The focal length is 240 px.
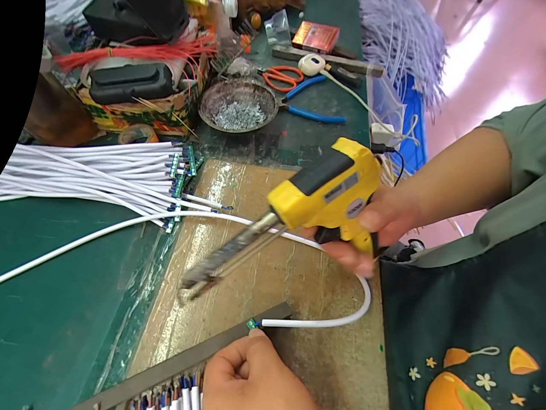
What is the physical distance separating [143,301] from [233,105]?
34.0cm

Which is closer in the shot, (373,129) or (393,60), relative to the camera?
(373,129)

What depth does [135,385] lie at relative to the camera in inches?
8.55

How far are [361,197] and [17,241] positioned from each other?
16.58 inches

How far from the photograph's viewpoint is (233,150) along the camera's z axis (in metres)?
0.398

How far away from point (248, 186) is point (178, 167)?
0.101 meters

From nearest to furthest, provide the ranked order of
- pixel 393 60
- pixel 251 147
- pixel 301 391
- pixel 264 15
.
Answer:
1. pixel 301 391
2. pixel 251 147
3. pixel 264 15
4. pixel 393 60

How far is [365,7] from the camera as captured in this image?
118.8cm

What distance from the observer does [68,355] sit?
0.255 meters

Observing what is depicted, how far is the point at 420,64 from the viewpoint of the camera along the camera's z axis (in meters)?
1.223

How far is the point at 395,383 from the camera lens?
0.233 meters

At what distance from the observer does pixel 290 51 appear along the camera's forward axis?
537mm

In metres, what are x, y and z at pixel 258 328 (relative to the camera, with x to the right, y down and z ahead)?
(-0.014, 0.120, 0.238)

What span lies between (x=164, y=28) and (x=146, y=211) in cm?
26.9

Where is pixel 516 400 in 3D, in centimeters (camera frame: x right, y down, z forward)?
(17.0, 13.6, 16.9)

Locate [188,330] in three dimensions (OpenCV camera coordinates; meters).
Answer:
(-0.092, 0.137, 0.265)

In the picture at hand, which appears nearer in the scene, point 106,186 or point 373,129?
point 106,186

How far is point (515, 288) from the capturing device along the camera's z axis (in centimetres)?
18.4

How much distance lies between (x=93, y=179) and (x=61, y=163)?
0.049m

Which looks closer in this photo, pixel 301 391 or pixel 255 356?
pixel 301 391

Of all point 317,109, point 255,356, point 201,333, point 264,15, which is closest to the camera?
point 255,356

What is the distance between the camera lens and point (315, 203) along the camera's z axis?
0.177 m

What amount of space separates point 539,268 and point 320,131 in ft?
1.061
